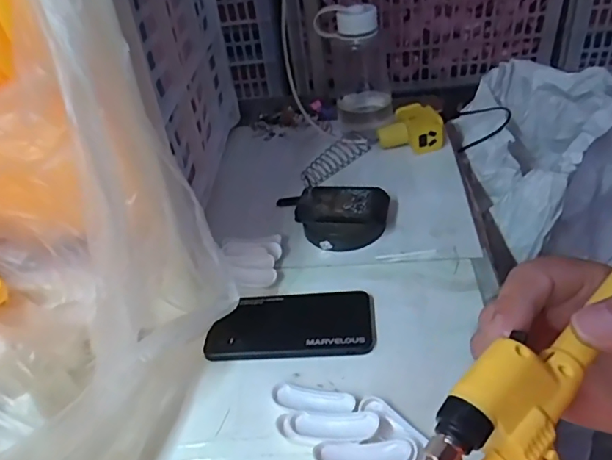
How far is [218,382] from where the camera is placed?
17.82 inches

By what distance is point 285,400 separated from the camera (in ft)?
1.381

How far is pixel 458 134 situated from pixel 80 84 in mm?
633

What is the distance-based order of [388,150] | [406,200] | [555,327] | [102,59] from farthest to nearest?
[388,150], [406,200], [102,59], [555,327]

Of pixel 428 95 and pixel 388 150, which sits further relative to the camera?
pixel 428 95

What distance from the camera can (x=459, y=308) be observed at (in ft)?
1.598

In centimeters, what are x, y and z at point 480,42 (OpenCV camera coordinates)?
(54.5, -58.4, 155.9)

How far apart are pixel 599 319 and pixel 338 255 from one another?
1.235 feet

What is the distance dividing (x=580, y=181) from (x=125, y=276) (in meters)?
0.602

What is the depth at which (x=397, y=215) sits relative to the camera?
61.5cm

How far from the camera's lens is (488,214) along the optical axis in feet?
2.292

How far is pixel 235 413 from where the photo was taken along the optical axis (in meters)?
0.424

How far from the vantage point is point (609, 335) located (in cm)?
20.4

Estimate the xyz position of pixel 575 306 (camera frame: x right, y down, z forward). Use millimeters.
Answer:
(130, 37, 241)

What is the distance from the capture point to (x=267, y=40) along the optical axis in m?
1.556

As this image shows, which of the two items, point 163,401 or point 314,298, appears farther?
point 314,298

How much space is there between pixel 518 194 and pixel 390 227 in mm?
200

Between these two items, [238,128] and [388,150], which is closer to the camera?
[388,150]

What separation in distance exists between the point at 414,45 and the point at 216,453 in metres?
1.438

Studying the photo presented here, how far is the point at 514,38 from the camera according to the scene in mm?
1536

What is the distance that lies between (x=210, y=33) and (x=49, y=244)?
1.389 ft

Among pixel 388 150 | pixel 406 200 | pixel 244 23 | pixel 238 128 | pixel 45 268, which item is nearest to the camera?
pixel 45 268

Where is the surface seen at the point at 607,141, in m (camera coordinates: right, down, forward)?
(0.423, -0.124, 0.700)
